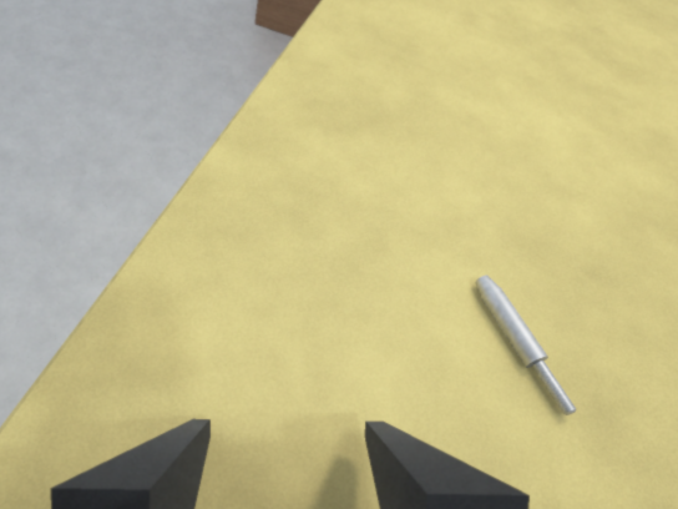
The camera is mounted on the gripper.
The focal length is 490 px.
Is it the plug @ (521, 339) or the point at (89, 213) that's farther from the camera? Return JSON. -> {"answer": "point at (89, 213)"}
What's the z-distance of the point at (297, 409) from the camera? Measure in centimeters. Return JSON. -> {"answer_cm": 14}
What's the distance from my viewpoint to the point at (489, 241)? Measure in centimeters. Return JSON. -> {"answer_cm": 21}
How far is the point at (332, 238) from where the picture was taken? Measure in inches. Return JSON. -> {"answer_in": 7}
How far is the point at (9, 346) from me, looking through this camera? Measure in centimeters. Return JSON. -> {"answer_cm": 83}
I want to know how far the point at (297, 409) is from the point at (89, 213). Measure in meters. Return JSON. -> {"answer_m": 1.09}
